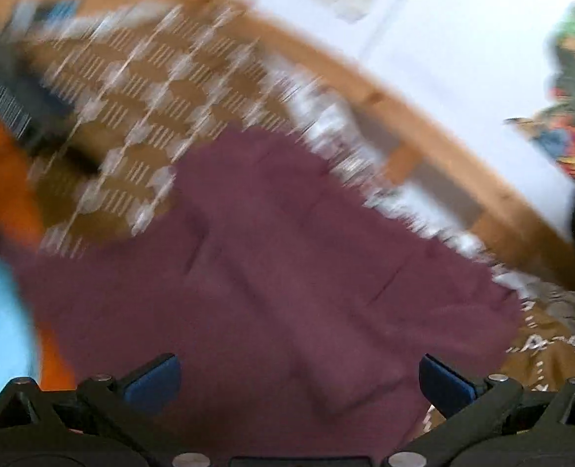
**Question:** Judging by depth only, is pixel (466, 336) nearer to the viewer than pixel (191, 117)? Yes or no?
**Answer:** Yes

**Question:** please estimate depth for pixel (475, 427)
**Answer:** Somewhere near 60 mm.

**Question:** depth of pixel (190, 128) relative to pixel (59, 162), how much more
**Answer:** Roughly 135 mm farther from the camera.

